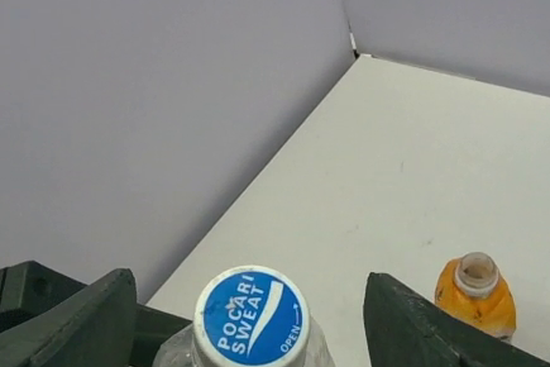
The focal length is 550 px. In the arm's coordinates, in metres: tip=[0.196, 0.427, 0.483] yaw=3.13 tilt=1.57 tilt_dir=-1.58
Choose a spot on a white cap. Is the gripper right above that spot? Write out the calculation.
White cap: at (249, 322)
Where the gripper would land: below the picture
Offset right in the picture ≈ 0.003 m
Offset up in the picture ≈ -0.017 m, after correcting for the viewing angle (in raw pixels, the point is above the landing spot)
Picture right, in the arm's axes = (cos(yaw), sin(yaw)) = (cos(3.13), sin(3.13)) = (-1.000, 0.012)
Picture up, in the arm's axes = (-sin(yaw), cos(yaw)) = (-0.012, -1.000)
Move = offset right · picture right + offset up · picture up = 0.003 · (-1.000, 0.012) + (-0.017) · (-0.012, -1.000) = (-0.003, 0.017) m
Goal = tip + move = (0.196, 0.427) + (-0.003, 0.017) = (0.193, 0.444) m
Distance to move = √((-0.003)² + 0.017²) = 0.017 m
Lined up (within 0.02 m)? 0.017 < 0.02, so yes
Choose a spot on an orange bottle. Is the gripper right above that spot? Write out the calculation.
Orange bottle: at (473, 296)
Where the gripper would land: below the picture
Offset right in the picture ≈ 0.079 m
Offset up in the picture ≈ 0.136 m
Picture right, in the arm's axes = (cos(yaw), sin(yaw)) = (cos(3.13), sin(3.13)) = (-1.000, 0.012)
Picture up, in the arm's axes = (-sin(yaw), cos(yaw)) = (-0.012, -1.000)
Move = offset right · picture right + offset up · picture up = 0.079 · (-1.000, 0.012) + 0.136 · (-0.012, -1.000) = (-0.081, -0.135) m
Goal = tip + move = (0.196, 0.427) + (-0.081, -0.135) = (0.115, 0.292) m
Distance to move = √((-0.081)² + (-0.135)²) = 0.157 m
Lined up (within 0.02 m)? 0.157 ≥ 0.02, so no
